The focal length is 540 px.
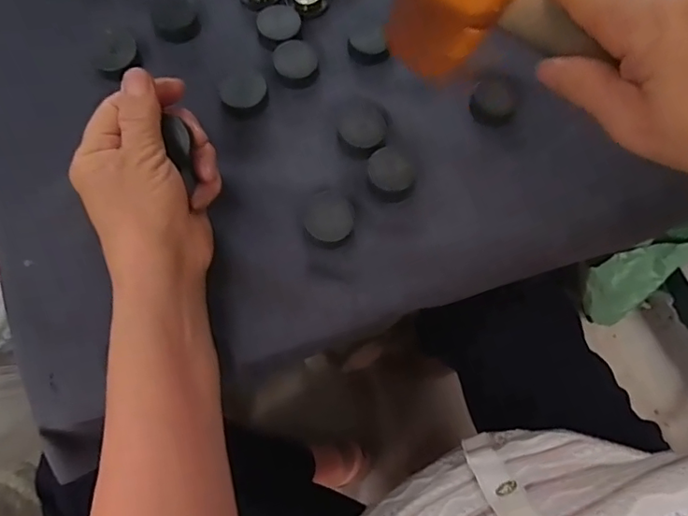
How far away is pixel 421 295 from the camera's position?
34.5 centimetres

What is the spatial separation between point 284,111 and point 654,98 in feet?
0.789

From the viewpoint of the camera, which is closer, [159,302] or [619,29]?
[619,29]

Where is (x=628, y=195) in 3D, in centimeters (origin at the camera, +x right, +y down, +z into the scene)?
(19.0, -4.1, 35.9)

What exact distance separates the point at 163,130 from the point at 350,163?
0.125 metres

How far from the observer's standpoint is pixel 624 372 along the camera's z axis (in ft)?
2.693

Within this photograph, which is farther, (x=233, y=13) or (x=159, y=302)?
(x=233, y=13)

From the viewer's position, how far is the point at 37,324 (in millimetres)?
332

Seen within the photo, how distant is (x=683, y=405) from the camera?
827 millimetres

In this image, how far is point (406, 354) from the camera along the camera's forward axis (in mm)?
812

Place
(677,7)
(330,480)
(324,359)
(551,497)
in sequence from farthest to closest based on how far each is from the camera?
(324,359) > (330,480) > (551,497) > (677,7)

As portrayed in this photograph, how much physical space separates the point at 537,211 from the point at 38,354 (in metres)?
0.328

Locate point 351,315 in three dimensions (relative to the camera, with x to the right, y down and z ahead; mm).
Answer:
(4, 36, 335)

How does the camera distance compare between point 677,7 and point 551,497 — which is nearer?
point 677,7

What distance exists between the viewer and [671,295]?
85.1 centimetres

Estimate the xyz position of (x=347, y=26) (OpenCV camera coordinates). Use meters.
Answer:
(0.002, -0.174, 0.406)

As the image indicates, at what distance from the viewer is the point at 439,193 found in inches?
14.36

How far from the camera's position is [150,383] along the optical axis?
0.896ft

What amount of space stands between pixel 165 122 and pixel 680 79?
249 millimetres

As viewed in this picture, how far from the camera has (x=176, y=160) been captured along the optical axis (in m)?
0.305

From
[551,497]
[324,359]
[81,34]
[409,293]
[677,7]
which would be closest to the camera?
[677,7]

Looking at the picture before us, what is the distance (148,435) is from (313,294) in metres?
0.122

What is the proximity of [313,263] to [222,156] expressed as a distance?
4.05 inches
